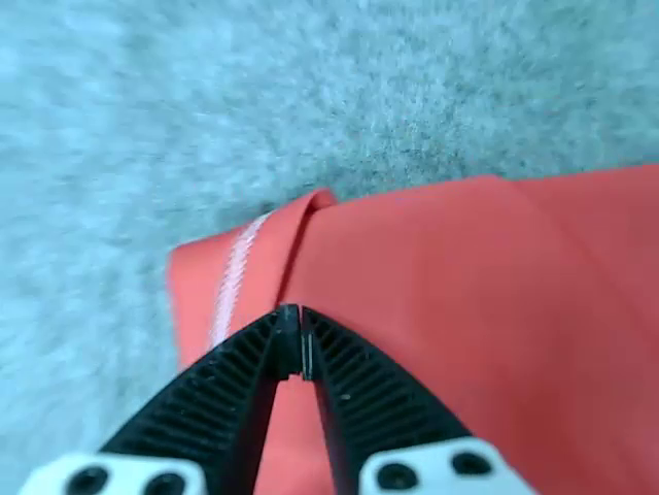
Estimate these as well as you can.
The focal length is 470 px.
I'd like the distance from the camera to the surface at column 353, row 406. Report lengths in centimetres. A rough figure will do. ~9 centimetres
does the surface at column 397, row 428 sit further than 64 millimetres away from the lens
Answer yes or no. yes
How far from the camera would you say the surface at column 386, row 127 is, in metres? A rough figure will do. ~0.15 metres
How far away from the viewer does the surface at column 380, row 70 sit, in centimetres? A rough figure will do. ~15 centimetres
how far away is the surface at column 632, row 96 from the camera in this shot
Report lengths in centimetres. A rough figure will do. ~15 centimetres
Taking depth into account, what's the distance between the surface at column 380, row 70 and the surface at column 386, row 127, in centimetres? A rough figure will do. ~2 centimetres
